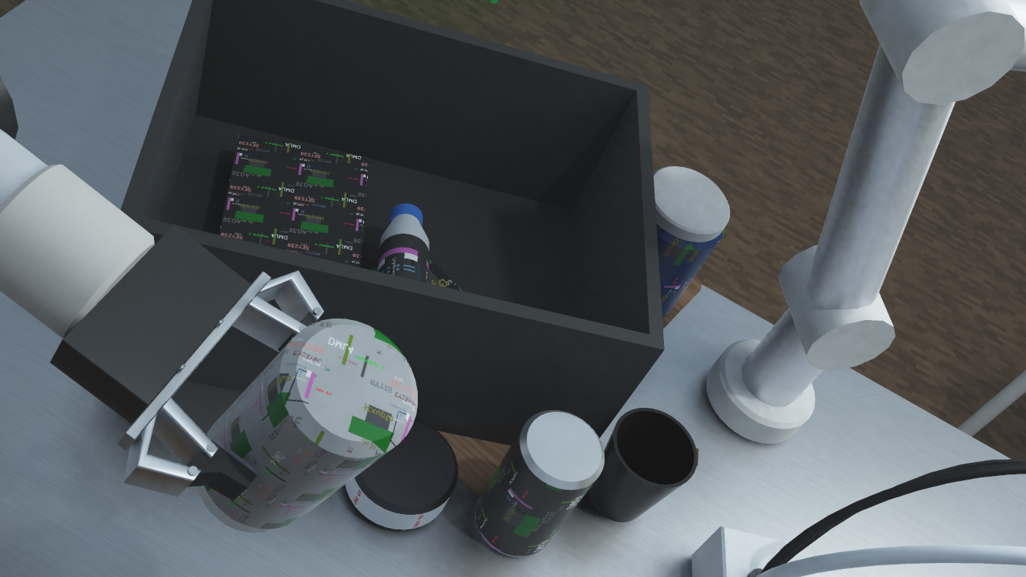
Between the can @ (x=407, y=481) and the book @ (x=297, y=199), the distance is two hundred seventy-nine millimetres.
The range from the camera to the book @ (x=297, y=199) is one thousand six millimetres.
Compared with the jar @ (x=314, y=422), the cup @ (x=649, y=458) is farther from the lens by four hundred thirty-eight millimetres.
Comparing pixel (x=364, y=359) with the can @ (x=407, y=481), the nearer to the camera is pixel (x=364, y=359).
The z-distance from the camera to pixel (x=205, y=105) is one thousand seventy-four millimetres.
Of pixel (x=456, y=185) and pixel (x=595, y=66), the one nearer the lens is pixel (x=456, y=185).
